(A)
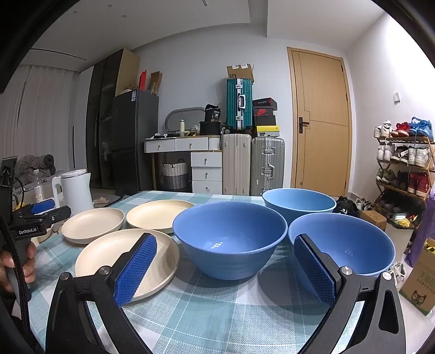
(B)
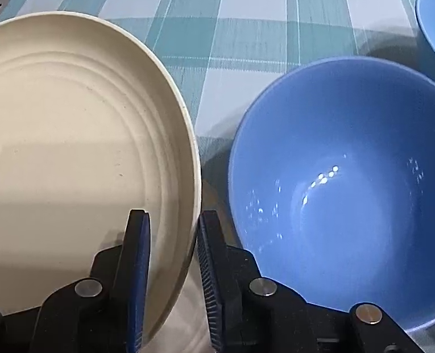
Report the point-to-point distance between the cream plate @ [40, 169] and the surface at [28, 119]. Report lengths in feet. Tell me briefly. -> Around 0.1 feet, point to point.
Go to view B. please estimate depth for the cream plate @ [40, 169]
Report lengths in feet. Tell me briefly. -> It's 0.5 feet away.
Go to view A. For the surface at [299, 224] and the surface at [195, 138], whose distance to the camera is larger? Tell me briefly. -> Farther: the surface at [195, 138]
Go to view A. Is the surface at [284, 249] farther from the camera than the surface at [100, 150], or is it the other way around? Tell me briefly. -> The surface at [100, 150], I'd say.
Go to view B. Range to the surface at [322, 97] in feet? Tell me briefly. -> Approximately 0.7 feet.
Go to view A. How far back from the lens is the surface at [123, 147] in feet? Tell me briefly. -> It's about 6.1 feet away.
